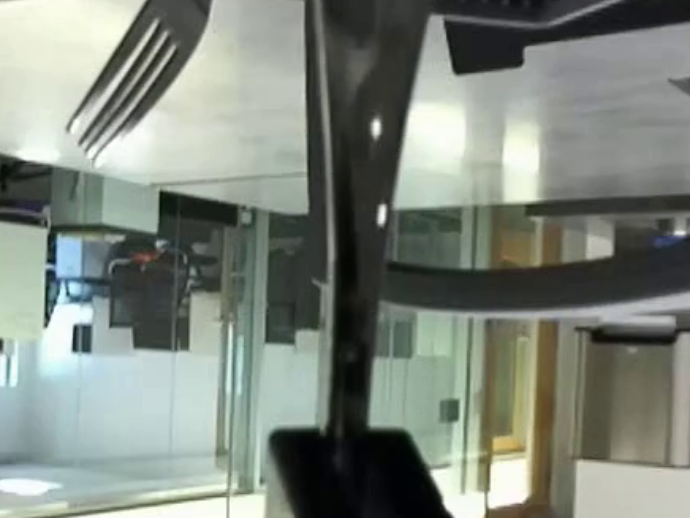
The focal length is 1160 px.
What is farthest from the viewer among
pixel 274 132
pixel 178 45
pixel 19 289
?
pixel 19 289

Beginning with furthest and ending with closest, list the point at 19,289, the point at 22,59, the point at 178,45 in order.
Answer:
the point at 19,289
the point at 22,59
the point at 178,45

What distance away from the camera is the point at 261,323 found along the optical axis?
6144 mm

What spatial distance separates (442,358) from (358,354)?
5544mm

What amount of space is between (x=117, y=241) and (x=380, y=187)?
18.555 feet

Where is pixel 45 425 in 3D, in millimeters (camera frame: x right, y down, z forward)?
(-1407, 778, 5328)

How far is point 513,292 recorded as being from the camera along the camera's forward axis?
274 mm

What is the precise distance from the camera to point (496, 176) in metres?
1.549

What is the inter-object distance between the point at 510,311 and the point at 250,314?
5864 mm

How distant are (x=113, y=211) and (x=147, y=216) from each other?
194mm

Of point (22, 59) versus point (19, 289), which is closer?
point (22, 59)

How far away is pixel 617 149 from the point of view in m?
1.360

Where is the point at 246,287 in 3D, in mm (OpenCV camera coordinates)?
(-517, 146, 6110)

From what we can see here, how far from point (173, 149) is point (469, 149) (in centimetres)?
32.9

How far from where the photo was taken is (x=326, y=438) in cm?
16.3

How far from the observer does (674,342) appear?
128.97 inches

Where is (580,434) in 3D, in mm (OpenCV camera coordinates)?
(646, 499, 3410)

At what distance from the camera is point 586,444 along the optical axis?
339.3cm

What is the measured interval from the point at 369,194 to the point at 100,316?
18.247ft

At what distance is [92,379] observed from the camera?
18.084ft

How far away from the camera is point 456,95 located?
41.75 inches

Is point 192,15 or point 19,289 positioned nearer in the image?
point 192,15

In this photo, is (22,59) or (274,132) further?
(274,132)
